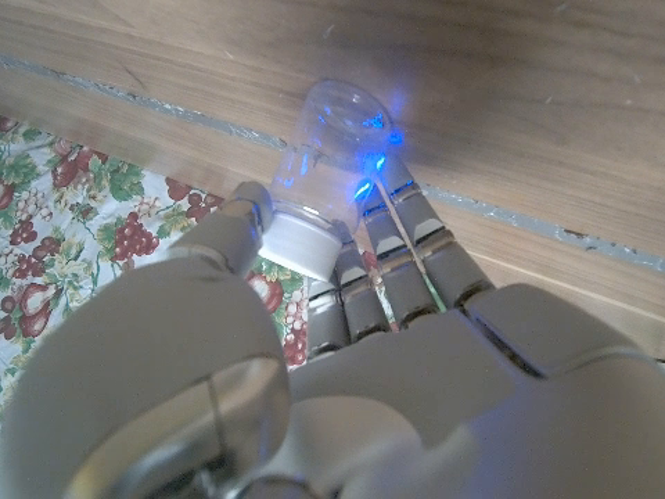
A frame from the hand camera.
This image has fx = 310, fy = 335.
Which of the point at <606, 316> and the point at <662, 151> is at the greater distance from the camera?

point at <606, 316>

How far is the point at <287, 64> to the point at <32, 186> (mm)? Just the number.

755

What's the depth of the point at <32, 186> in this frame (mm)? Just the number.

665

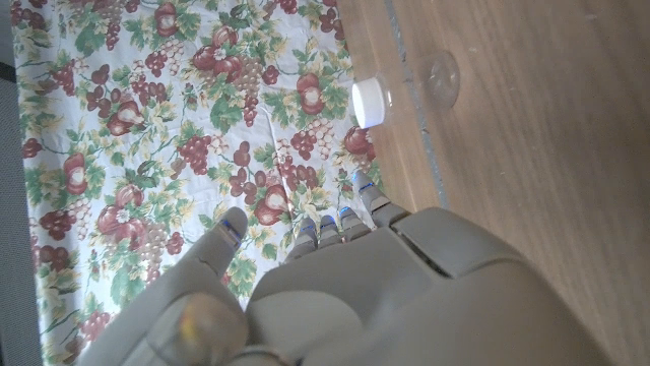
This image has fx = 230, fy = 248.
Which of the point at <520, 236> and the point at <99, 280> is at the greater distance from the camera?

point at <99, 280>

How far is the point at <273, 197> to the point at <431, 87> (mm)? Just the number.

376

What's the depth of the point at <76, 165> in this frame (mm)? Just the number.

559

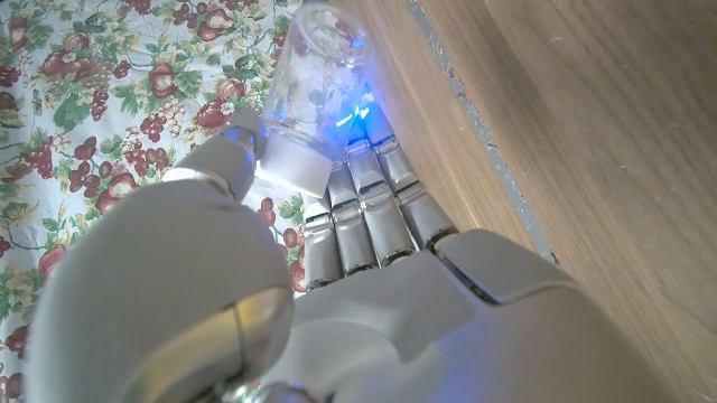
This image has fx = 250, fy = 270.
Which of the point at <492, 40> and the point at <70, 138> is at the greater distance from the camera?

point at <70, 138>

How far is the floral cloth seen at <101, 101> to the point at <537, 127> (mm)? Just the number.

819

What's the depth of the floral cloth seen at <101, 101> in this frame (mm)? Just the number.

567

